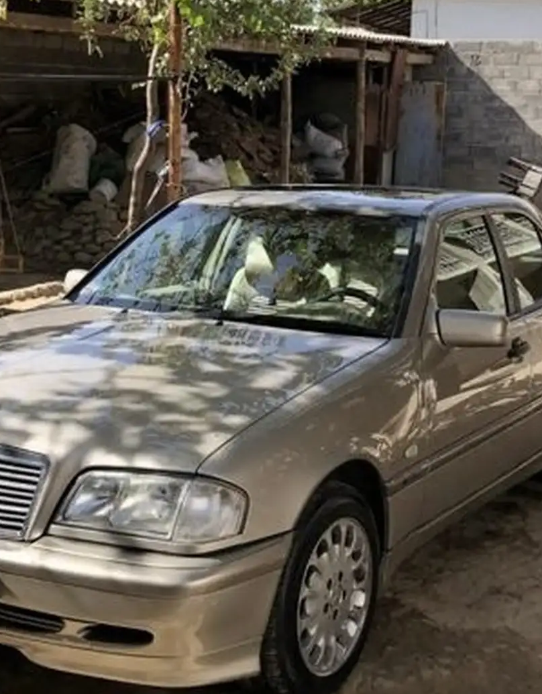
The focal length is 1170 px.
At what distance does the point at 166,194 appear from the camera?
866cm

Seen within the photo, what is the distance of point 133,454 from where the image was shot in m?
3.07

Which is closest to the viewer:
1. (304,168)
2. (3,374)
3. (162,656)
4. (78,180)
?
(162,656)

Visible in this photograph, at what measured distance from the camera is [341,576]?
3.46 metres

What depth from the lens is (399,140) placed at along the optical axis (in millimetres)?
20059

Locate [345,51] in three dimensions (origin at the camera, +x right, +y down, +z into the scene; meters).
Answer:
(1.04, -4.17, 16.35)

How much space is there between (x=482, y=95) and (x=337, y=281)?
54.3 feet

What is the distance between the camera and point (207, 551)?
2978mm

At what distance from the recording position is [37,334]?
3.99 m

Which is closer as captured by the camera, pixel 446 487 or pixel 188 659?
pixel 188 659

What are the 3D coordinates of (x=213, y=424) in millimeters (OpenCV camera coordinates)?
(-156, 208, 3187)

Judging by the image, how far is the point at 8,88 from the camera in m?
14.2

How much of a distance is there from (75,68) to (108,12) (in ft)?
15.8

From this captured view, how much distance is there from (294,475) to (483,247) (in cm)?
183

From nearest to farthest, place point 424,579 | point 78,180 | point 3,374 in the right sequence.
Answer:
point 3,374, point 424,579, point 78,180

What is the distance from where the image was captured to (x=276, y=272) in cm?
424

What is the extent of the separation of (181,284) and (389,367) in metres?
1.00

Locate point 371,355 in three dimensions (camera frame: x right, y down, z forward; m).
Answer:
(0.32, 0.02, 3.71)

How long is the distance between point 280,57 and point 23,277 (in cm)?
383

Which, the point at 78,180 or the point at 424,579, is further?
the point at 78,180

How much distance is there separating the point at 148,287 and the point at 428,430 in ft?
4.02

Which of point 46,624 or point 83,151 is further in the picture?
point 83,151

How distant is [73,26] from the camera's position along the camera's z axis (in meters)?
10.7
